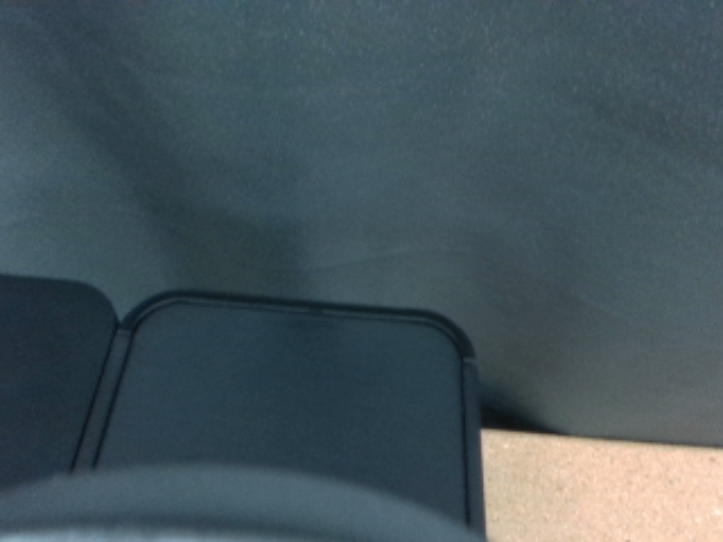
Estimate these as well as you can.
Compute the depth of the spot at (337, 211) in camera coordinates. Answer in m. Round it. roughly 0.35 m
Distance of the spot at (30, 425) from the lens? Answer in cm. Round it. roughly 21 cm
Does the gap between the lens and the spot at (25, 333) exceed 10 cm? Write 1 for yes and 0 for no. 1
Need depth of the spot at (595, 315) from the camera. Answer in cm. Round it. roughly 40 cm
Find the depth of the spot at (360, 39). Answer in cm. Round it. roughly 27 cm
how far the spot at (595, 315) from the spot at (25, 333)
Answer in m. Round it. roughly 0.30 m
